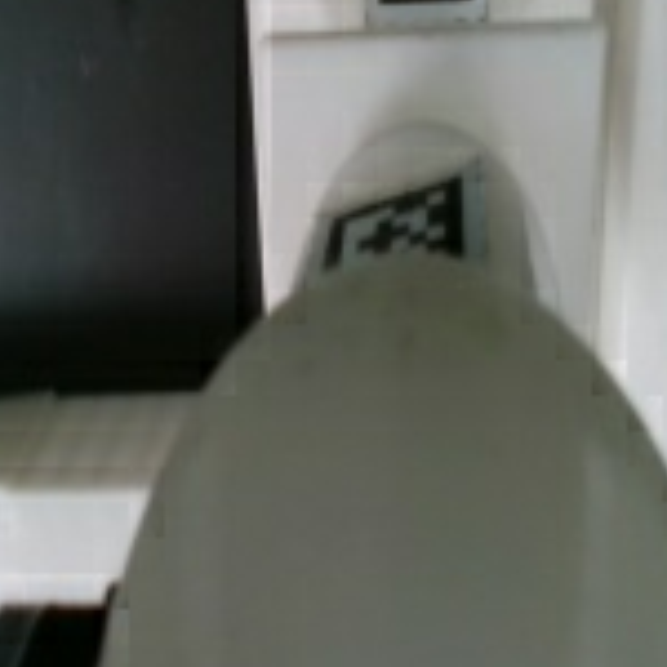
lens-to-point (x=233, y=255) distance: 19.6 centimeters.
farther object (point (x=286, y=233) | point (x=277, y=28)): Point (x=277, y=28).
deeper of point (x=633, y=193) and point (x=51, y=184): Point (x=51, y=184).
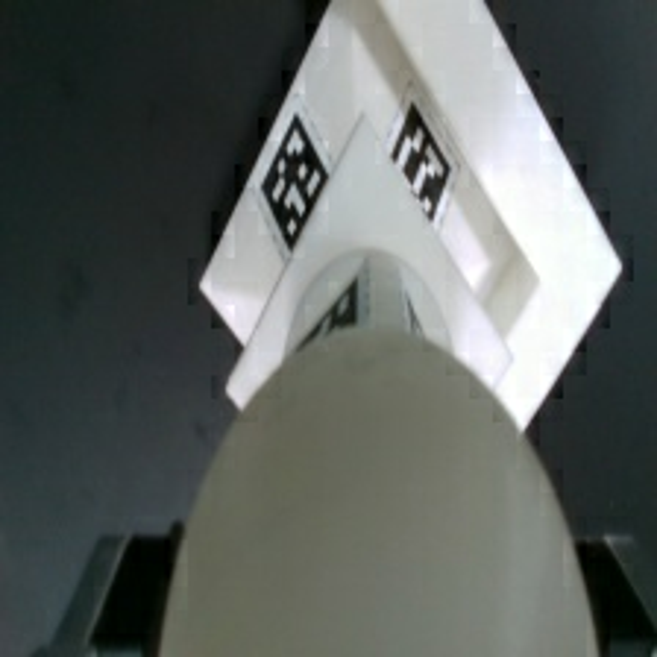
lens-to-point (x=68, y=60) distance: 17.2 centimeters.
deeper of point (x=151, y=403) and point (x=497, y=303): Point (x=151, y=403).
